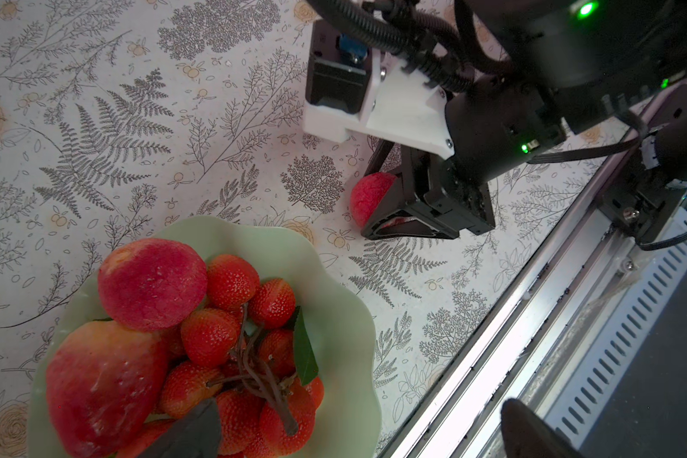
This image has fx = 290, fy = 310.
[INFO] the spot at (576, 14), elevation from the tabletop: 206 mm
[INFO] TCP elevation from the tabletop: 177 mm
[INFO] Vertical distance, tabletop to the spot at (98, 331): 84 mm
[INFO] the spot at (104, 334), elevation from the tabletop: 85 mm
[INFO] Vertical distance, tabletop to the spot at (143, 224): 0 mm
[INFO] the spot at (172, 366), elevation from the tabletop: 57 mm
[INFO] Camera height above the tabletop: 279 mm
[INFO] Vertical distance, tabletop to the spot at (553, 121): 156 mm
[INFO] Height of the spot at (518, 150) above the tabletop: 142 mm
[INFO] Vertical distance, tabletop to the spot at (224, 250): 49 mm
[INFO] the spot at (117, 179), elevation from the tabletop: 0 mm
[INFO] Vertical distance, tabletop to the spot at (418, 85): 139 mm
